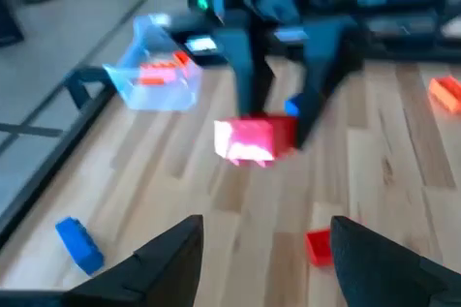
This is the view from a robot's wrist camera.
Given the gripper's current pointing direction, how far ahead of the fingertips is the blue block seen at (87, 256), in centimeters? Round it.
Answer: 18 cm or so.
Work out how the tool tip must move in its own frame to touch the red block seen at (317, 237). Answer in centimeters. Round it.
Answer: The hand-frame displacement from the fingertips to the red block seen at (317, 237) is 7 cm to the right, 12 cm down and 20 cm forward.
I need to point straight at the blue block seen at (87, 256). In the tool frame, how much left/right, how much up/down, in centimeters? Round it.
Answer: The gripper should go 18 cm to the left and 14 cm down.
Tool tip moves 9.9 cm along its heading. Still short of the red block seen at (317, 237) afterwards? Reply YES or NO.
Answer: YES
